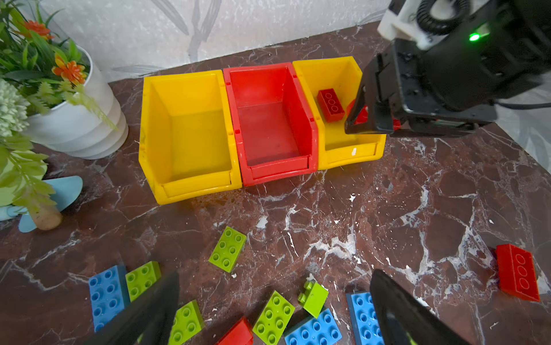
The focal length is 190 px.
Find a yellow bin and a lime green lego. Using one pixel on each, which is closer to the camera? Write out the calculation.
Yellow bin: pixel (188, 151), depth ≈ 33.8 cm
Lime green lego: pixel (272, 321), depth ≈ 23.4 cm
Compare the depths: 23.4 < 33.8
Closer to the camera: lime green lego
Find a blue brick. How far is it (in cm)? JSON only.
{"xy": [110, 298], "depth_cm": 23.0}
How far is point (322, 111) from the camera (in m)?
0.393
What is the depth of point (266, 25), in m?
0.466
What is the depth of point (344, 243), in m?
0.297
